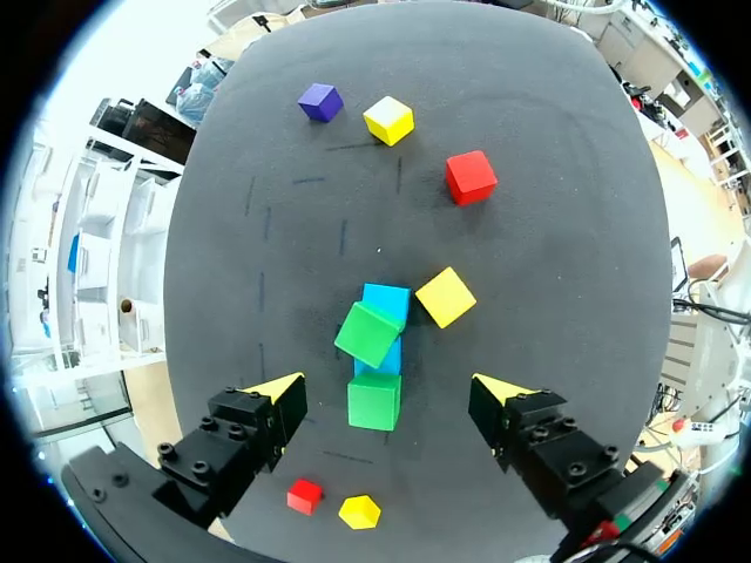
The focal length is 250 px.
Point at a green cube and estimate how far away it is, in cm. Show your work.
Pixel: (369, 333)
Opposite edges: (355, 356), (381, 310)
Size in the image = sqrt((381 - 355)^2 + (356 - 310)^2) = 53 px
True size: about 3.1 cm
Depth = focal length * true size / size in the image = 250 * 3.1 / 53 = 14.6 cm
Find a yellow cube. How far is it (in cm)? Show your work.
Pixel: (444, 296)
Opposite edges: (431, 279), (459, 315)
Size in the image = sqrt((459 - 431)^2 + (315 - 279)^2) = 46 px
True size: about 3.1 cm
Depth = focal length * true size / size in the image = 250 * 3.1 / 46 = 16.8 cm
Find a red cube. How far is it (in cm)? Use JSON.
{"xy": [471, 176], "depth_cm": 15.7}
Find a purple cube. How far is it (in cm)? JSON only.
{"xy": [322, 102], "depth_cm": 18.4}
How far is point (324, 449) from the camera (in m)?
0.21
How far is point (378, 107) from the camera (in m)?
0.17
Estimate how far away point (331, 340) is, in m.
0.21
